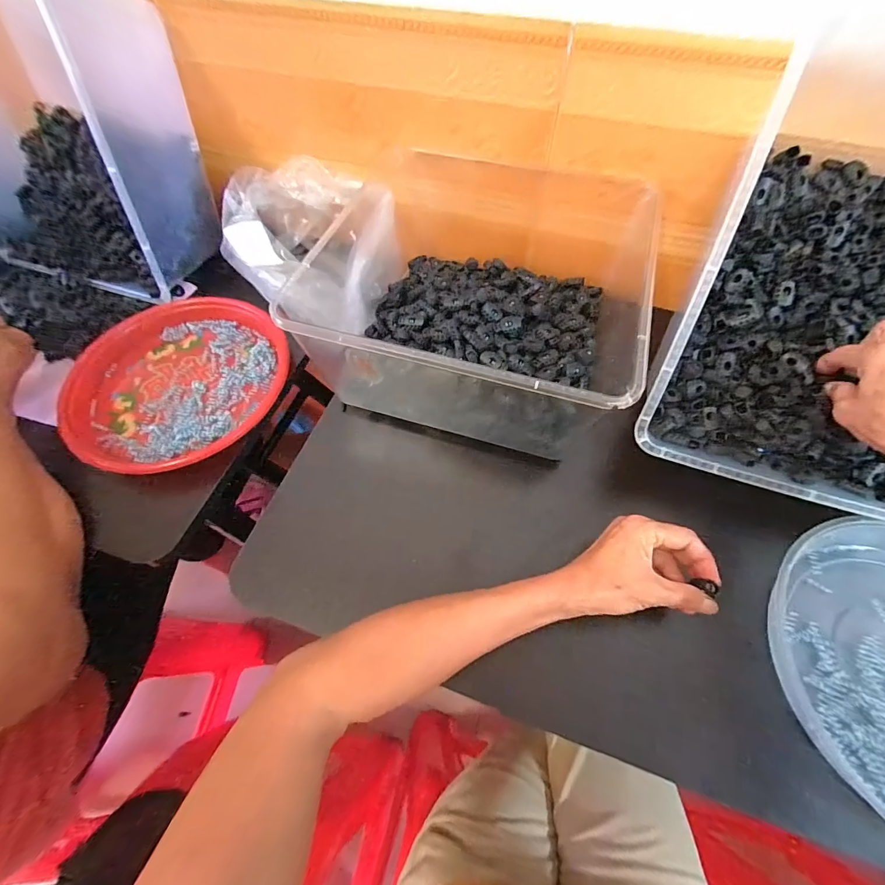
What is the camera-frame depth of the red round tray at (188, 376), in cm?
46.6
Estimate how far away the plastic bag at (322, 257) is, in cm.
50.4
